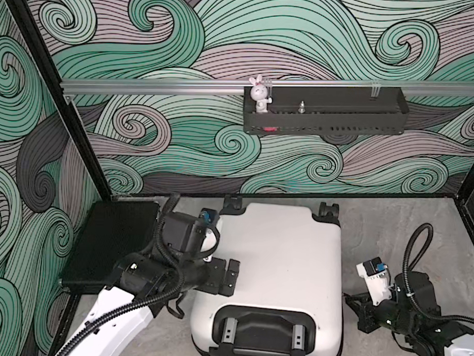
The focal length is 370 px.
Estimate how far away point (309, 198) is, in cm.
124.5
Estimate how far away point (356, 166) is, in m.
1.197
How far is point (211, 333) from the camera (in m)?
0.726
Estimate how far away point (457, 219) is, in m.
1.181
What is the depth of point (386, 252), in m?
1.091
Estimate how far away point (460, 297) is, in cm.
99.8
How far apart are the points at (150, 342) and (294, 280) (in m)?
0.404
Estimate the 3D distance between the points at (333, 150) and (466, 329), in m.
0.684
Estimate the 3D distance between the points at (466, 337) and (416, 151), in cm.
68.7
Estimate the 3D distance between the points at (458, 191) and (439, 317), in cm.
74.2
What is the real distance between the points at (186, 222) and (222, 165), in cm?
65.7
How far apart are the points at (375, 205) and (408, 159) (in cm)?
17.3
